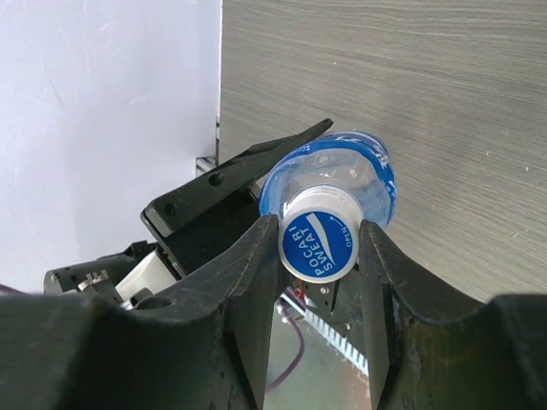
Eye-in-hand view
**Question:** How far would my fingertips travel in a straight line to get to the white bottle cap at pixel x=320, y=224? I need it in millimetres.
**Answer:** 9 millimetres

